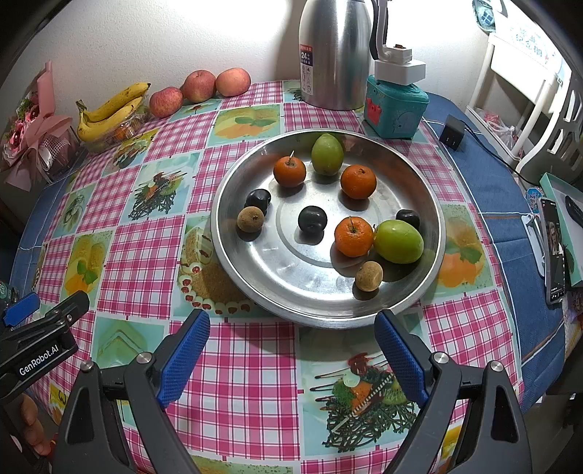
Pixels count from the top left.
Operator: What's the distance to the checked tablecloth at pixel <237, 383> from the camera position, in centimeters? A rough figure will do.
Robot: approximately 16 centimeters
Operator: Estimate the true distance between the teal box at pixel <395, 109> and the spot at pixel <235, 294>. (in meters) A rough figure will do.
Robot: approximately 0.31 meters
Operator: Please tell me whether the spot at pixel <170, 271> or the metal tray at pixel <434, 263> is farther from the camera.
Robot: the spot at pixel <170, 271>
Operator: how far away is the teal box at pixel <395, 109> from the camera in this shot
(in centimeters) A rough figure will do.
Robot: approximately 24 centimeters
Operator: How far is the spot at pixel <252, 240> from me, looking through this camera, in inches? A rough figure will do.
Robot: approximately 9 inches
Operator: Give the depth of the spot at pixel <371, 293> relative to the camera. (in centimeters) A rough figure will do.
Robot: approximately 19 centimeters
